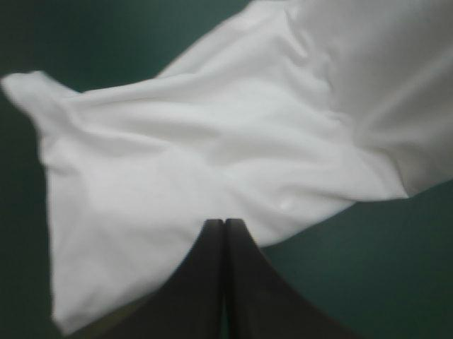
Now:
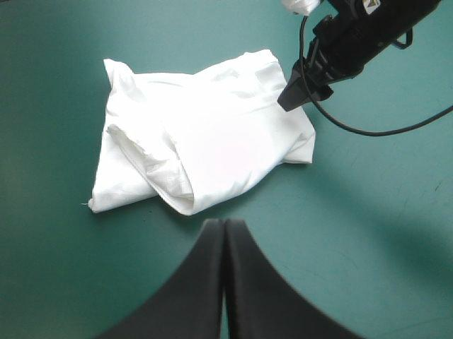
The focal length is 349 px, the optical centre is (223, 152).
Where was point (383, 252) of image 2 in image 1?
out of view
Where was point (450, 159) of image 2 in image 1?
out of view
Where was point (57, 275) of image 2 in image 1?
out of view
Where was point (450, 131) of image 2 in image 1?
out of view
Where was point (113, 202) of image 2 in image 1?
[89, 318]
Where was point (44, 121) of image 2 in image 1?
out of view
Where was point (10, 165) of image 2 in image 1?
out of view
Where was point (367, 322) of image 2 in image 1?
out of view
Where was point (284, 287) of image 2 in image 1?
on the gripper
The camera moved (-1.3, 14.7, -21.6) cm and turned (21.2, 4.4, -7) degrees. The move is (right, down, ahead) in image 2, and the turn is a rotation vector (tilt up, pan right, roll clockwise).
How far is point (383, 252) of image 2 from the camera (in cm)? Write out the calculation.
Same point in image 1: out of view, so can't triangulate
Depth by eye ~ 42.7 cm
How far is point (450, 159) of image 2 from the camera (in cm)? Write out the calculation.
Same point in image 1: out of view, so can't triangulate
Depth by eye ~ 48.6 cm
